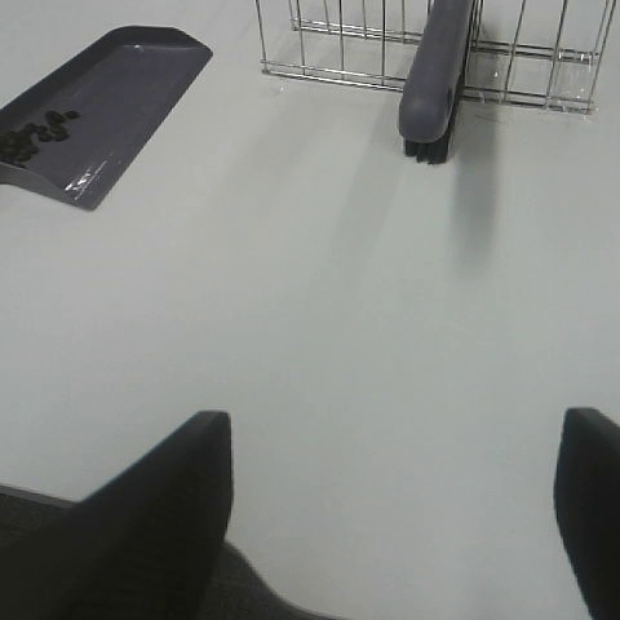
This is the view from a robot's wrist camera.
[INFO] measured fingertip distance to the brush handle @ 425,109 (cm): 26.1
